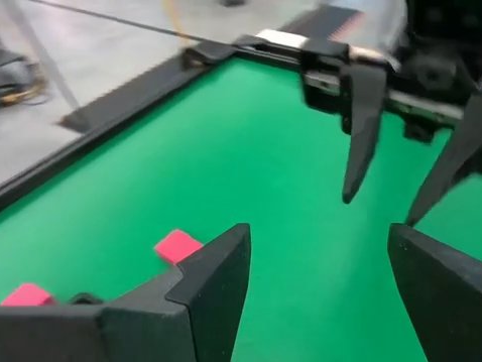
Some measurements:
**Question:** I need to center on the block at <177, 246>. Shift left or right?
**Answer:** Left

**Question:** To aim the TCP right at the block at <177, 246>, is that up or down in the image?
**Answer:** Down

**Question:** How much farther forward along the gripper's pointing direction is the block at <177, 246> than the fingertips?
**Answer:** About 7.8 inches

